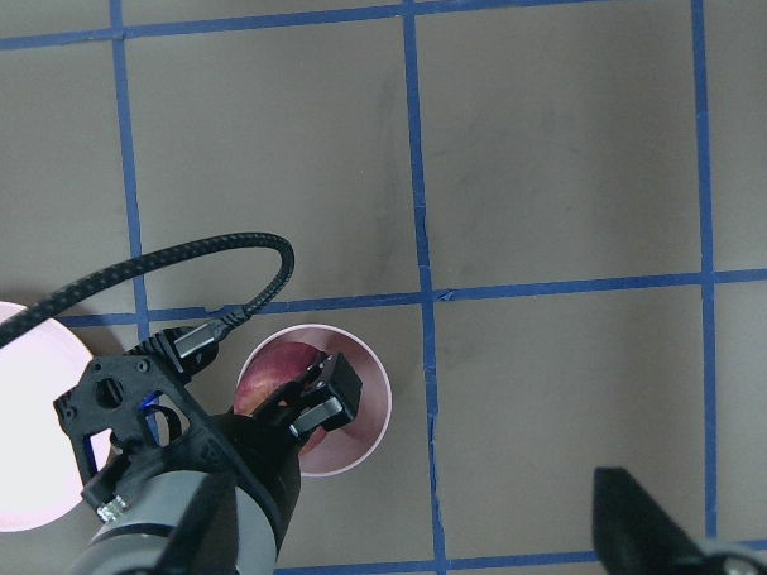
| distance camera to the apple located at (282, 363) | 450 millimeters |
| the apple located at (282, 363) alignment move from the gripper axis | left 80 millimeters, down 41 millimeters |
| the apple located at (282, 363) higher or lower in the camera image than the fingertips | higher |
